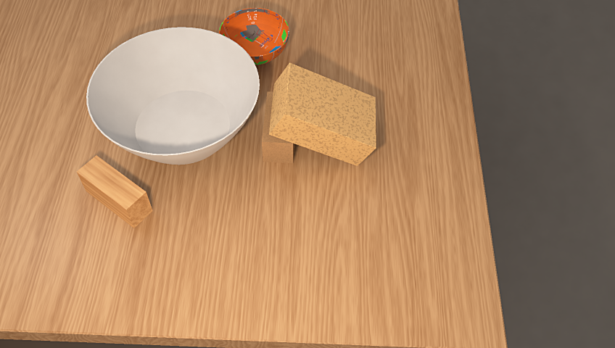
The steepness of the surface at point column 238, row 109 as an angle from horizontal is 58°.
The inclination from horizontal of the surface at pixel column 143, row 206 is 90°.
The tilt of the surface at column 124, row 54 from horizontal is 67°.
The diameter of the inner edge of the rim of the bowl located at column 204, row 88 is 9 in.
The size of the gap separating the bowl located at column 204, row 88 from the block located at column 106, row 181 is 1 in.
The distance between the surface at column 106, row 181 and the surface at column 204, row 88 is 9 in.
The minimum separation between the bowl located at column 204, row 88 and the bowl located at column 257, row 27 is 1 in.
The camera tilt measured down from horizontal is 55°.
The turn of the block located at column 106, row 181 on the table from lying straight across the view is 38°.
